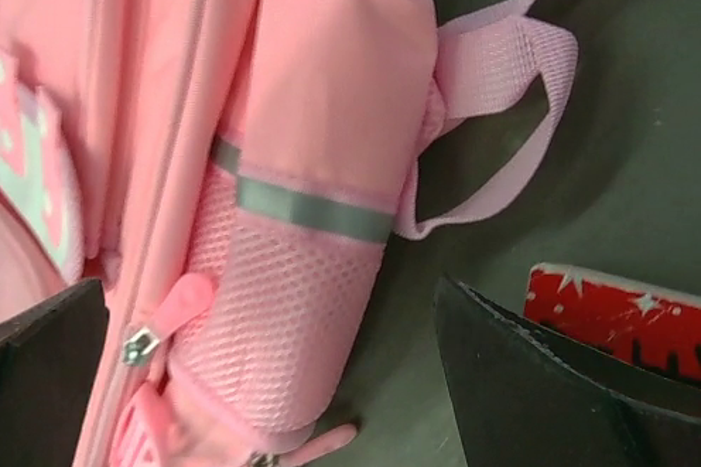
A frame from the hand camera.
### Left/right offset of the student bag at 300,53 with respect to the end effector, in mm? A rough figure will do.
right 8 millimetres

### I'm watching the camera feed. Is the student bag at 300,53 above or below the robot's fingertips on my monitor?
above

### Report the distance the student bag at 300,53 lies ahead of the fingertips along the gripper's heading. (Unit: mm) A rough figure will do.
50 millimetres

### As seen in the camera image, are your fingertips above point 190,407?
yes

